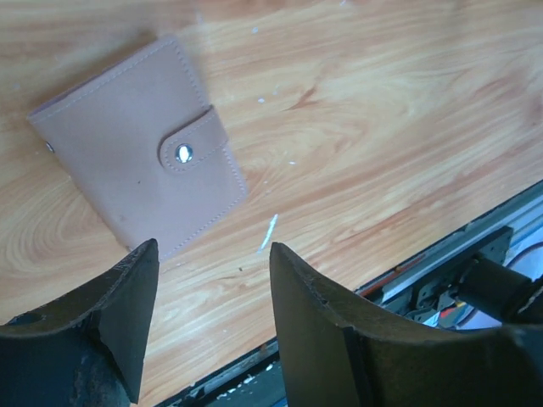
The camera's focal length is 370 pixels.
Give the distance from the end effector fingertips to the card holder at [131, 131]. Use a full sentence.

From the end effector fingertips to the card holder it is 3 inches.

